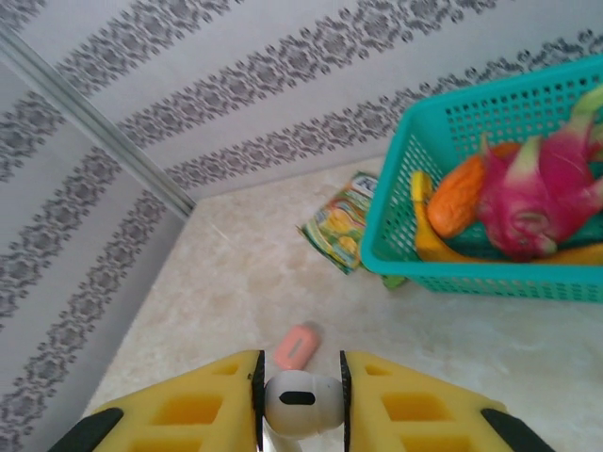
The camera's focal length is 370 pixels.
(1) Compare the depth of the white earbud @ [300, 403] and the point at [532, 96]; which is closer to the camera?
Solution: white earbud @ [300, 403]
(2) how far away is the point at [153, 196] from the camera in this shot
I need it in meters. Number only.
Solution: 0.849
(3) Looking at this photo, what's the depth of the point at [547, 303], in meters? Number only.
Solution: 0.356
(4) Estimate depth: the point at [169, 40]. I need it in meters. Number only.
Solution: 0.561
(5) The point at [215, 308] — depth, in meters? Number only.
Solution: 0.610
